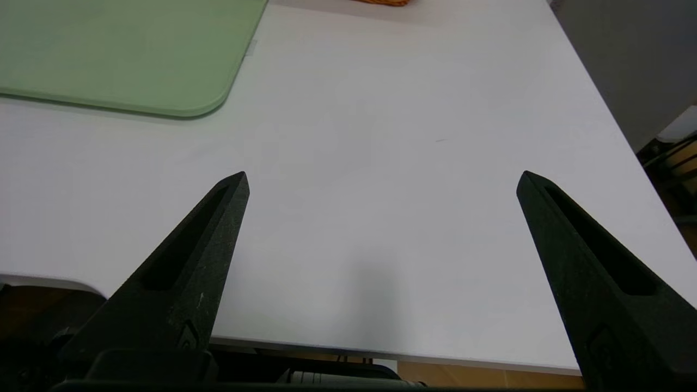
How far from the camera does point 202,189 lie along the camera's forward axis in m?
0.26

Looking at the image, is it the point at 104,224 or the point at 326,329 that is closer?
the point at 326,329

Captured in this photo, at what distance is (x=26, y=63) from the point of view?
0.31 metres

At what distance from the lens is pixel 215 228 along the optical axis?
0.09m

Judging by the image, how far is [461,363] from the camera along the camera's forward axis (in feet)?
0.71

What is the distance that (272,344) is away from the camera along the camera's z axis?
0.678 feet

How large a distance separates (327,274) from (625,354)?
0.18m

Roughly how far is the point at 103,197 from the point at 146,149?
49mm

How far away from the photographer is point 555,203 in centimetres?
9.9

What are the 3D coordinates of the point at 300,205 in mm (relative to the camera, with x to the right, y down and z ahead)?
(-38, 5, 263)

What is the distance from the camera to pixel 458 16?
0.47 meters

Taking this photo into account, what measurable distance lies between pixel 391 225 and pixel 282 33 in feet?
0.86

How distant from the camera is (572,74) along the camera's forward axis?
422 mm

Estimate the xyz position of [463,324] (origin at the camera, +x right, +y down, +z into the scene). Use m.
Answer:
(0.071, 0.081, 0.226)

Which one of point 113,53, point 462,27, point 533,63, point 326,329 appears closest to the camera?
point 326,329

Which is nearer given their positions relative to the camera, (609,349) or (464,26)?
(609,349)

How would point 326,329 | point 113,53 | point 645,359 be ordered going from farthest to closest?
point 113,53
point 326,329
point 645,359

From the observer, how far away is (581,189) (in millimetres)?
310

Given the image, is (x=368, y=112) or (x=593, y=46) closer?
(x=368, y=112)

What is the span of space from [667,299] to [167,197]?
26.7 cm

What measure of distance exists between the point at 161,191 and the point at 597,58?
0.87 meters

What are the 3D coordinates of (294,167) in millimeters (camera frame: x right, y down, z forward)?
(-45, -24, 282)

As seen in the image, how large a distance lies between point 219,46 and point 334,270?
270 millimetres
